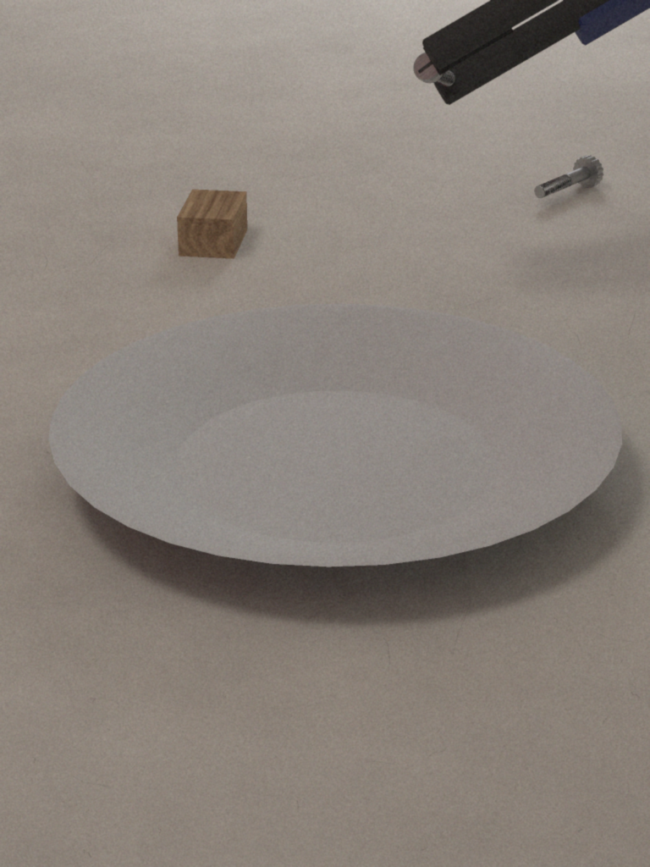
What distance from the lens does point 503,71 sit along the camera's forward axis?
0.793m

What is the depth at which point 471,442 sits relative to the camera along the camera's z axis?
27.18 inches

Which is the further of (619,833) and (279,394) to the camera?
(279,394)

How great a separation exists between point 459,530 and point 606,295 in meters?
0.217

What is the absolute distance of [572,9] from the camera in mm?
789

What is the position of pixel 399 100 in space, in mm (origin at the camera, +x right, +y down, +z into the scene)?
(38, -170, 1033)

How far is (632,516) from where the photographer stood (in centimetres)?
65.3

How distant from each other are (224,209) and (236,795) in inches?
14.77

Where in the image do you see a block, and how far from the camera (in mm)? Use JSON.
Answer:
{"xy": [212, 223], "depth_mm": 841}

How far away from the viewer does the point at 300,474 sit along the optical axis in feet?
2.201

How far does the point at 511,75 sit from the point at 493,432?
42.1 cm

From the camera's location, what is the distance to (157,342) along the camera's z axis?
72.8 centimetres

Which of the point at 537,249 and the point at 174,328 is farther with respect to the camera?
the point at 537,249

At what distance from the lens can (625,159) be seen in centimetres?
95.2

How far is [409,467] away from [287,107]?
0.393 meters

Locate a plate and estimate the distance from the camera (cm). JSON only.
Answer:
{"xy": [335, 434], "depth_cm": 69.6}

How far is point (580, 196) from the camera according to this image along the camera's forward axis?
0.909m

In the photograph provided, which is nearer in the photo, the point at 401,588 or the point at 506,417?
the point at 401,588

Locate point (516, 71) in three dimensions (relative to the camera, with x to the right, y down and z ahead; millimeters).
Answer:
(102, -192, 1075)
